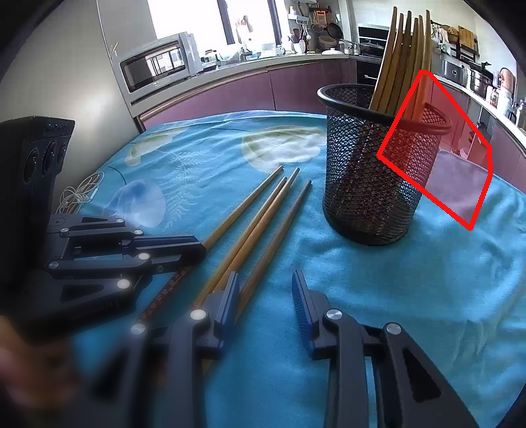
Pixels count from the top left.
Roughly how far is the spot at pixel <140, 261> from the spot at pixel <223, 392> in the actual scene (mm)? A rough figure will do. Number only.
93
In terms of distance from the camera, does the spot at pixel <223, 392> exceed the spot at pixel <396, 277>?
nope
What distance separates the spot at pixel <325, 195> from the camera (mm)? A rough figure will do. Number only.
156
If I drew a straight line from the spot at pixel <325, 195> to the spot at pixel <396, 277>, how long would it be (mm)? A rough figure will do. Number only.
84
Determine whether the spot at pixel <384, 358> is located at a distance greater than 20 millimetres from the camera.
yep
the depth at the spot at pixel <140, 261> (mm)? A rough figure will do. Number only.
102
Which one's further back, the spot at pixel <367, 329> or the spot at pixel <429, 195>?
spot at pixel <429, 195>
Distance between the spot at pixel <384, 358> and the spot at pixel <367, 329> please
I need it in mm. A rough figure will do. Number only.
18
